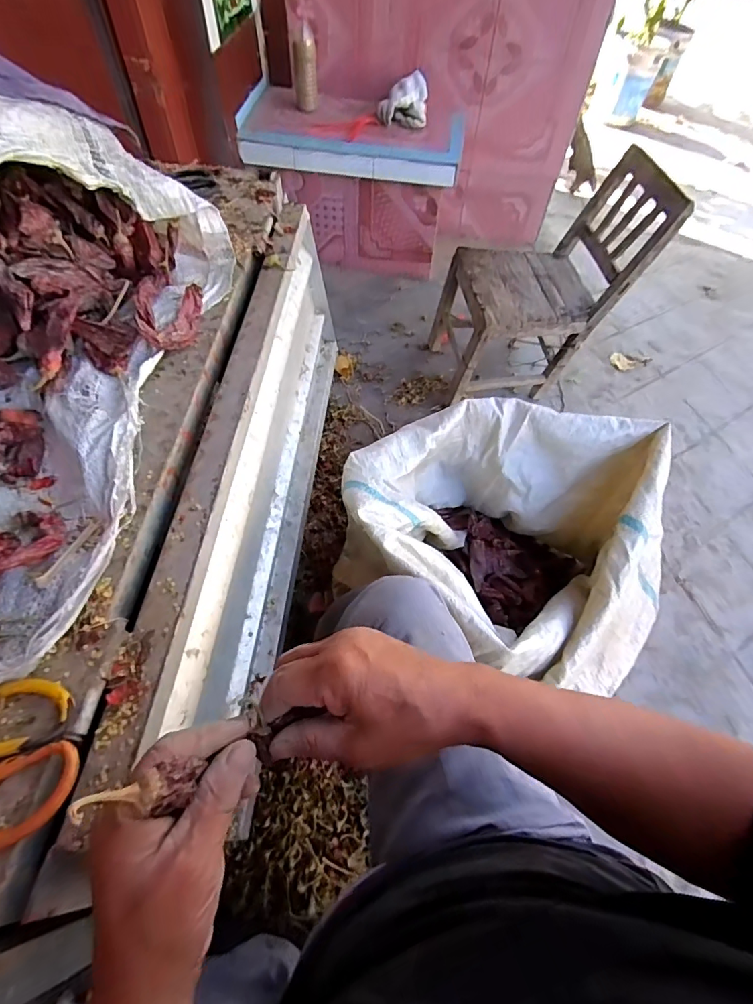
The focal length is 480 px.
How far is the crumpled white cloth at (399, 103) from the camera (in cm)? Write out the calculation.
Opposite edges: (416, 69), (416, 130)
Real size ≈ 18.4 cm
Apparent size = 130 − 69 = 61 px
Distance = focal length × real size / apparent size = 480 × 18.4 / 61 = 144.8 cm
